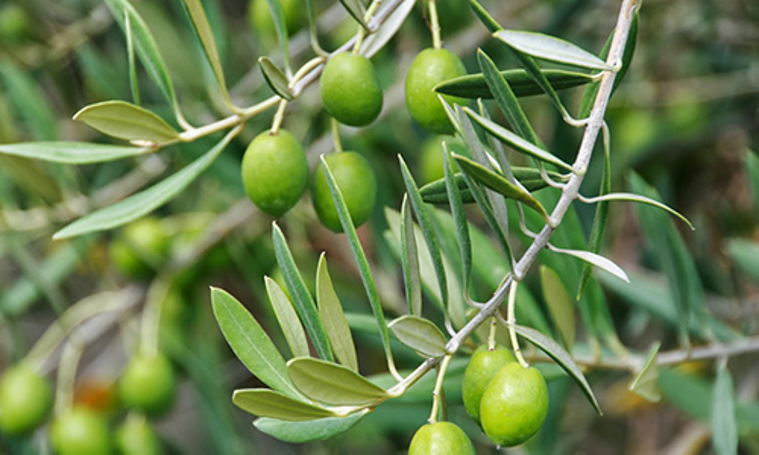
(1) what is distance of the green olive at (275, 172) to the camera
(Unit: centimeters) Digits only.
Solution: 34.4
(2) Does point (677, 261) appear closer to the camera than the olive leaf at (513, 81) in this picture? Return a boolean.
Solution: false
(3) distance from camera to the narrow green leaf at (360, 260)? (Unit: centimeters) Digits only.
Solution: 30.9
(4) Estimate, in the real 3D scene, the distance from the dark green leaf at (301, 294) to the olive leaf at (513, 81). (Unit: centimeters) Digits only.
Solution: 7.7
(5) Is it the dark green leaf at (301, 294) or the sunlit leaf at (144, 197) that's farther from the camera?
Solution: sunlit leaf
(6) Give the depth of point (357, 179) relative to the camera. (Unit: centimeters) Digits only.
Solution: 35.4
